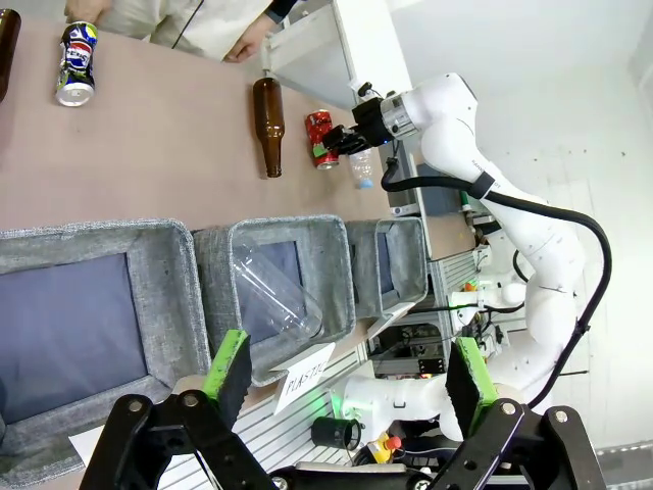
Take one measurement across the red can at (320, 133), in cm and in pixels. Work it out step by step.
True size ≈ 13.2 cm
Opposite edges: (316, 112), (327, 169)
Apparent size = sqrt((327 - 316)^2 + (169 - 112)^2) = 58 px
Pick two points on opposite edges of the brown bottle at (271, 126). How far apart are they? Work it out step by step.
True size ≈ 5.1 cm
Opposite edges: (256, 128), (284, 126)
Apparent size = sqrt((284 - 256)^2 + (128 - 126)^2) = 28 px
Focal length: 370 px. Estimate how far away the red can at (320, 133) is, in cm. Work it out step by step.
Depth = focal length * true size / apparent size = 370 * 13.2 / 58 = 84.2 cm
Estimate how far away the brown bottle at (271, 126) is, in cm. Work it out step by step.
Depth = focal length * true size / apparent size = 370 * 5.1 / 28 = 67.4 cm
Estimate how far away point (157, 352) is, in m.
0.424
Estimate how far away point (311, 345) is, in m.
0.656
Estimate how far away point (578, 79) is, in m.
2.363
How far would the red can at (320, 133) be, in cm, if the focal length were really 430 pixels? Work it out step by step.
Depth = focal length * true size / apparent size = 430 * 13.2 / 58 = 97.9 cm
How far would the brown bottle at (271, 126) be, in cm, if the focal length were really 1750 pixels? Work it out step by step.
Depth = focal length * true size / apparent size = 1750 * 5.1 / 28 = 318.8 cm
